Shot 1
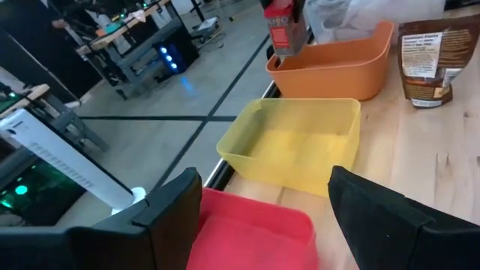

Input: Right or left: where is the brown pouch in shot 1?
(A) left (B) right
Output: (B) right
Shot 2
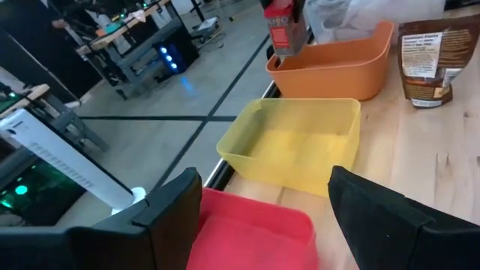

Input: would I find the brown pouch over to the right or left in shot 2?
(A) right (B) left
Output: (A) right
